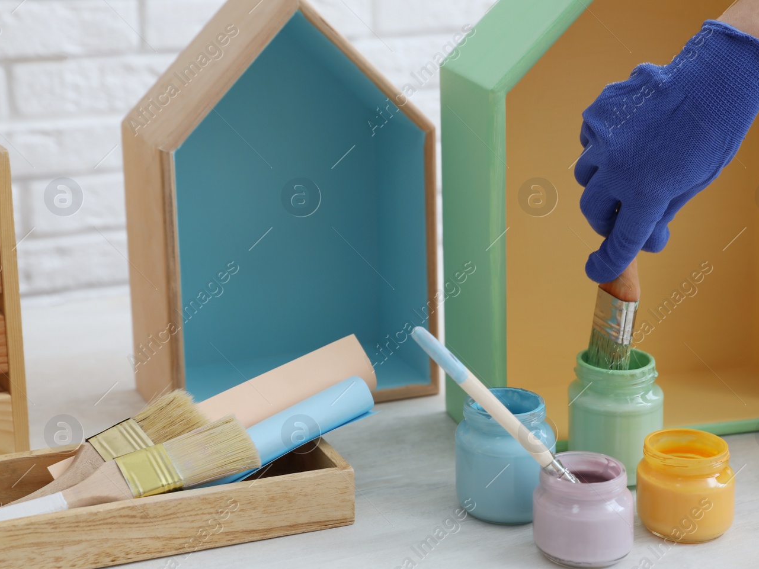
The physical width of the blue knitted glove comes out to 3.3 inches.
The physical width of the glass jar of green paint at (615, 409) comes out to 2.4 inches.
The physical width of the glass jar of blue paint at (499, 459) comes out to 2.0 inches.
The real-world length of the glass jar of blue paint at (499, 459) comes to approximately 3.2 inches.
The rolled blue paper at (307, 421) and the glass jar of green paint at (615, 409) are 7.5 inches apart.
